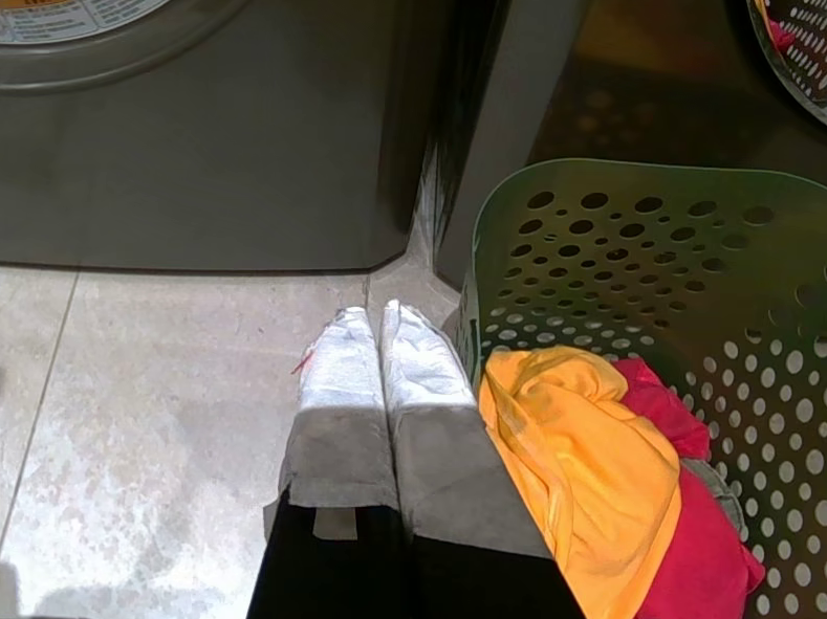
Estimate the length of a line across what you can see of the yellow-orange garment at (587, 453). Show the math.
Actual size ≈ 20.5 cm
Opposite edges: (533, 351), (653, 577)
Size in the image = sqrt((653 - 533)^2 + (577 - 351)^2) = 256 px
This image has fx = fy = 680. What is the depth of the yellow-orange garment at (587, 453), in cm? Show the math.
Distance from the camera = focal length * actual size / size in the image = 680 * 20.5 / 256 = 54.5 cm
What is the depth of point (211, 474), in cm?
69.3
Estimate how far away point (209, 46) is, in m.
0.488
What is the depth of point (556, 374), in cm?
56.3
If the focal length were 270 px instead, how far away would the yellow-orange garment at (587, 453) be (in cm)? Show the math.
Distance from the camera = focal length * actual size / size in the image = 270 * 20.5 / 256 = 21.6 cm
